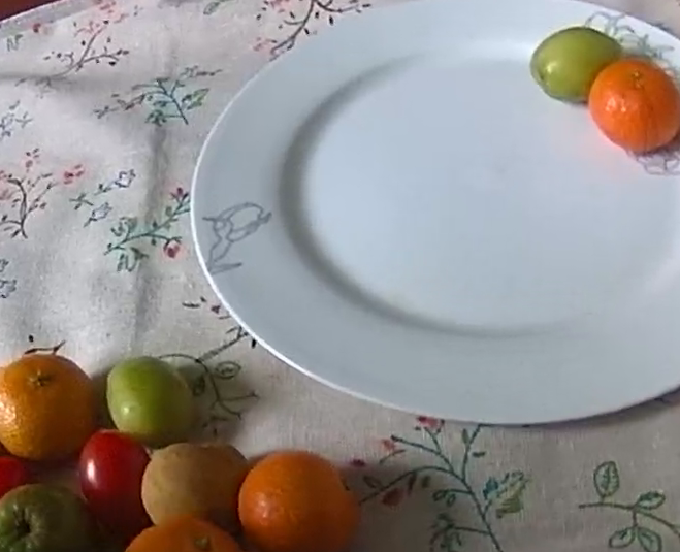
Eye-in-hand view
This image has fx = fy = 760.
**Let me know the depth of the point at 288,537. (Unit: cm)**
approx. 17.0 cm

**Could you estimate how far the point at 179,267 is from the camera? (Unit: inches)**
approx. 10.5 in

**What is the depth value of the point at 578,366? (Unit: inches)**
approx. 7.9 in

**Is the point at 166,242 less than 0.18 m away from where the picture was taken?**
no

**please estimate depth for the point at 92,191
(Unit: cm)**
approx. 30.3 cm

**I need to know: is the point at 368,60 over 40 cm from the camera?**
no

